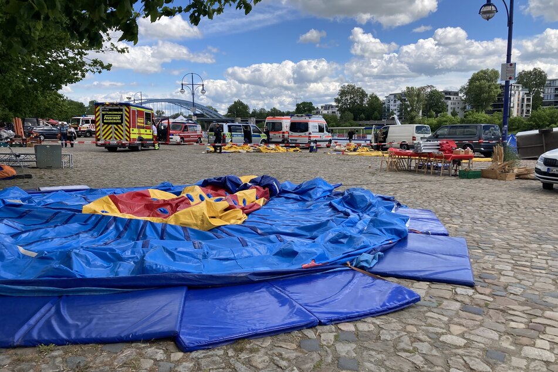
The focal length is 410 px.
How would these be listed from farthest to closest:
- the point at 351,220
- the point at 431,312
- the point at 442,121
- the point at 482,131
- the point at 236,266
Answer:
the point at 442,121 → the point at 482,131 → the point at 351,220 → the point at 236,266 → the point at 431,312

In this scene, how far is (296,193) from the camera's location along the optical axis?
8516mm

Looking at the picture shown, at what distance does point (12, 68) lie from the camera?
1060 cm

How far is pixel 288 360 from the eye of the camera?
2709mm

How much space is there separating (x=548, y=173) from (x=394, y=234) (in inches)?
279

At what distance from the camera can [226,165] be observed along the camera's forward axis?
56.9ft

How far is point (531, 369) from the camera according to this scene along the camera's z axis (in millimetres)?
2617

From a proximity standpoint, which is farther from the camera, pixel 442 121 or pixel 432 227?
pixel 442 121

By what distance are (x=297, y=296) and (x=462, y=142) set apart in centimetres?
2038

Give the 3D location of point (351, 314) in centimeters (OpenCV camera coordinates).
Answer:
(59, 104, 329)

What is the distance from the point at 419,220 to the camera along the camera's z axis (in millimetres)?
6613

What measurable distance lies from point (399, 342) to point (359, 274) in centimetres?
122

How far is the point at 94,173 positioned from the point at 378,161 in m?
12.9

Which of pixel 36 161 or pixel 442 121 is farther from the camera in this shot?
pixel 442 121

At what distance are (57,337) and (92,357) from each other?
0.35 meters

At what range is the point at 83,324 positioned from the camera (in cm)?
299

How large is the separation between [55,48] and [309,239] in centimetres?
1105

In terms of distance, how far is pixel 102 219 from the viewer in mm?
5520

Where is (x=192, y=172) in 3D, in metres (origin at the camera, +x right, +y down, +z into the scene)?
(-3.03, -0.46, 14.27)

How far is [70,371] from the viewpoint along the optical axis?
2527mm

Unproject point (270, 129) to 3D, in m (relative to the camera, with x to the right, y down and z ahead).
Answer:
(-0.66, -4.58, 32.78)

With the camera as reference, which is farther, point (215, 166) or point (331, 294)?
point (215, 166)

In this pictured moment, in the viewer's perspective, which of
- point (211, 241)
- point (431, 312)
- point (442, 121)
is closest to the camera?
point (431, 312)
